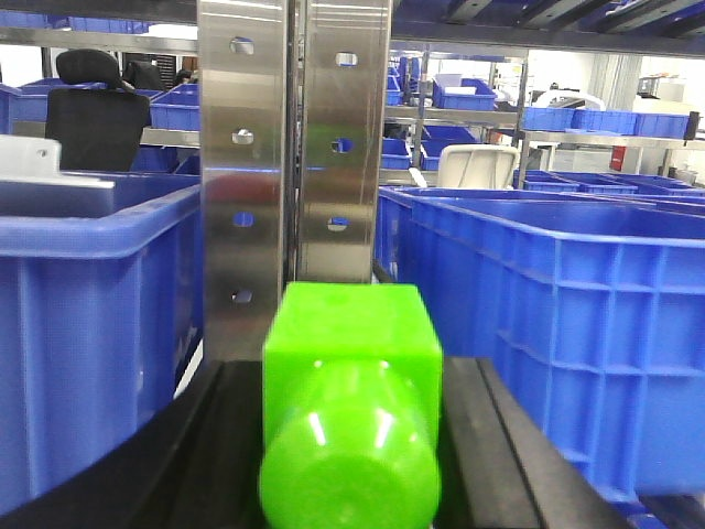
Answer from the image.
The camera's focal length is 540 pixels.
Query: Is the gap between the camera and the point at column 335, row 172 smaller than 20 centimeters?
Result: no
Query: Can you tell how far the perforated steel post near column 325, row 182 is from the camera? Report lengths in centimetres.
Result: about 31.5 centimeters
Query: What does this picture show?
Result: It shows a gripper's view of a bright green object in front of metal posts and blue plastic bins in an indoor storage or work area.
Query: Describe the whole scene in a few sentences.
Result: A bright green object with a blocky top and a rounded front sits at the bottom centre, with dark gripper parts on either side of it. Large blue plastic bins stand to the left and right, with upright metal posts with holes between them. Behind them are shelves holding more blue bins, along with some chairs.
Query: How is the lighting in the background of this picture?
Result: The background is bright, with some areas washed out to white.
